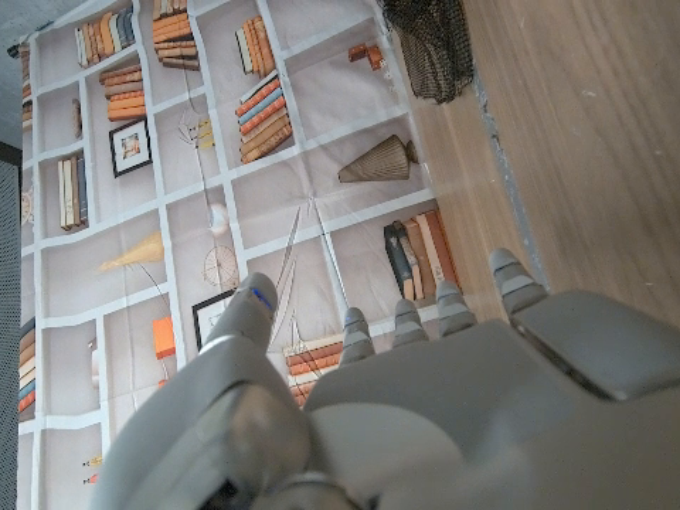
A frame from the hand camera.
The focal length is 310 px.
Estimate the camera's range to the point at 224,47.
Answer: 66.2 centimeters
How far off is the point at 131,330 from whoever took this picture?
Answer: 56.9 centimeters
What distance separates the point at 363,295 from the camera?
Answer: 50.4 centimeters
